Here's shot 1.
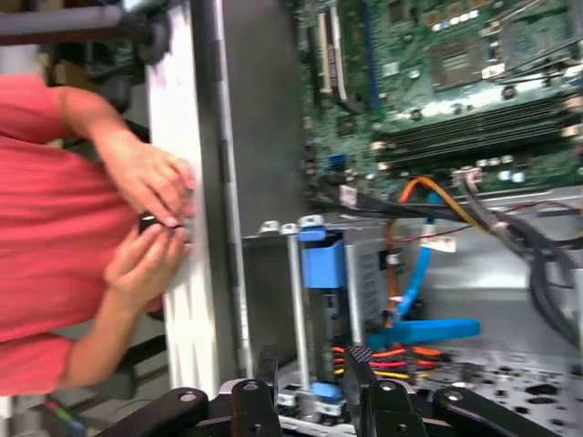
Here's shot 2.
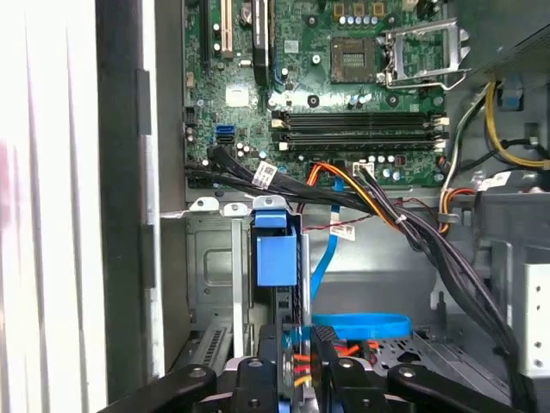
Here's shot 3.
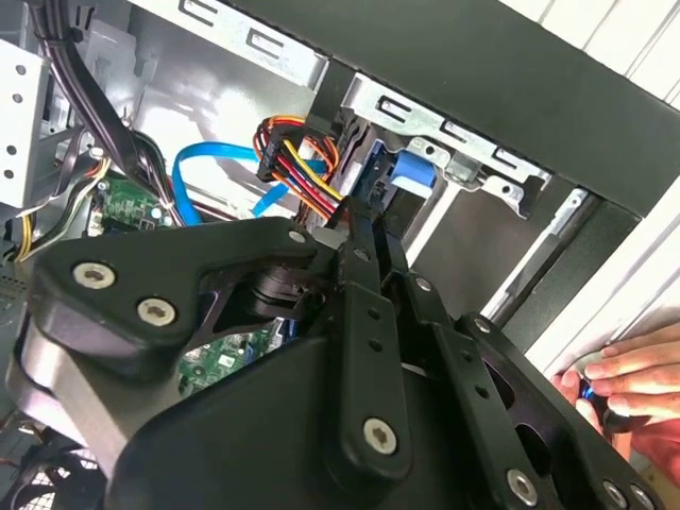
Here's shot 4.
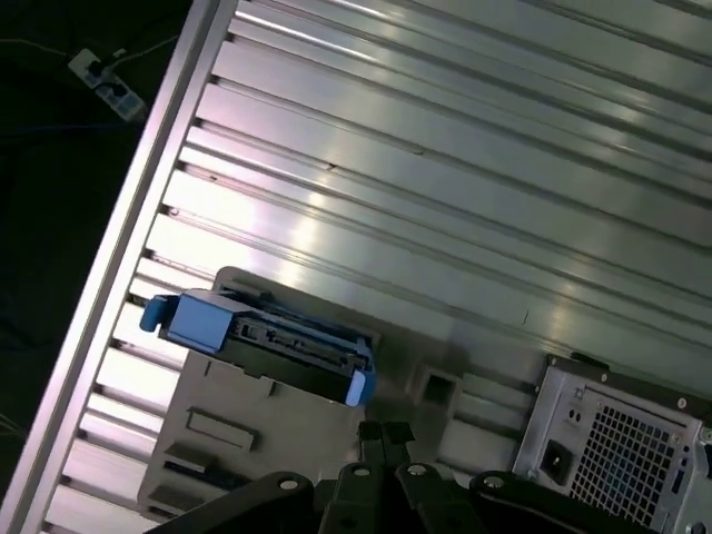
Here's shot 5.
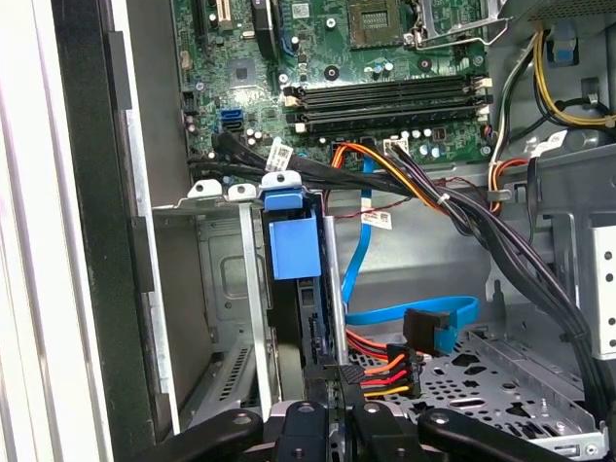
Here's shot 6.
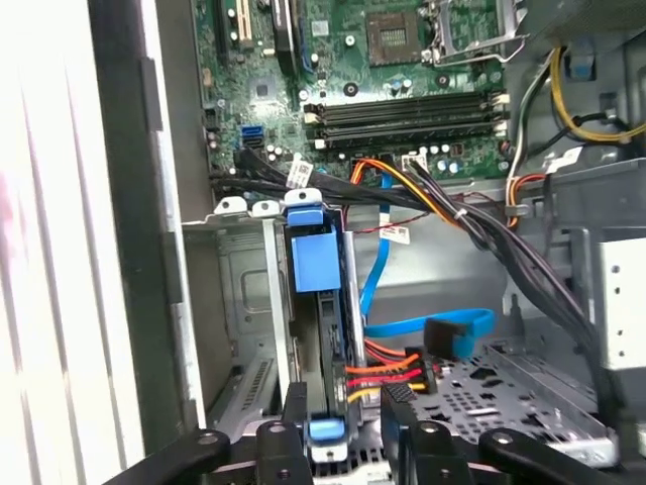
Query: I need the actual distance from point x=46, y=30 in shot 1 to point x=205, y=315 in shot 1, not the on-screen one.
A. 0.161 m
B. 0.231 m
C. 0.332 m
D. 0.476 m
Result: D. 0.476 m
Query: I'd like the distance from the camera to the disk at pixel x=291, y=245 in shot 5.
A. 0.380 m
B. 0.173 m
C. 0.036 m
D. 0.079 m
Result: B. 0.173 m
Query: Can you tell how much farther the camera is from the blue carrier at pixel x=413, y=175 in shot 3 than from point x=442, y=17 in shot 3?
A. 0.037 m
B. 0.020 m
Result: A. 0.037 m
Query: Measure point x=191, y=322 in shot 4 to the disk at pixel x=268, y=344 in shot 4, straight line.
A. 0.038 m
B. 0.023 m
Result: A. 0.038 m
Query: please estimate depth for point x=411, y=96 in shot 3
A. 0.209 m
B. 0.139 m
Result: B. 0.139 m
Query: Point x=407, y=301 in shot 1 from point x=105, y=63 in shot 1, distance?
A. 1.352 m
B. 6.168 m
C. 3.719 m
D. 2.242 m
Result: D. 2.242 m
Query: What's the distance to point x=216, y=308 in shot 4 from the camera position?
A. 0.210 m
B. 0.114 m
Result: A. 0.210 m
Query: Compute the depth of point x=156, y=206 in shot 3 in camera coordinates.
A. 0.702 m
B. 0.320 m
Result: B. 0.320 m
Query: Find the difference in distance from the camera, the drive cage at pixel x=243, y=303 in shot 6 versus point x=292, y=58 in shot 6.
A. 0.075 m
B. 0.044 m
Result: A. 0.075 m
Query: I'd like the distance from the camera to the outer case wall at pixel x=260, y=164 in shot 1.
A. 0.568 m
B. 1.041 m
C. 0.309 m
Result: C. 0.309 m
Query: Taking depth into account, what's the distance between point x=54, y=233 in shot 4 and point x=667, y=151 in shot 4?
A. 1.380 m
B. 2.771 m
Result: A. 1.380 m
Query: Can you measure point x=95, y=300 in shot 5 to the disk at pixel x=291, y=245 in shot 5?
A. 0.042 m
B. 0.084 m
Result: B. 0.084 m
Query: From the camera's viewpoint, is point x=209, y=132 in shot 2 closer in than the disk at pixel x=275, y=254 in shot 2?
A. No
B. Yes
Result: A. No
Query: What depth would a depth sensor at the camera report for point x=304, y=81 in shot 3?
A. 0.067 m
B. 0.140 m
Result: B. 0.140 m
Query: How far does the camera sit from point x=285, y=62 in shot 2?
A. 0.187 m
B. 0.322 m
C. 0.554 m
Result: B. 0.322 m
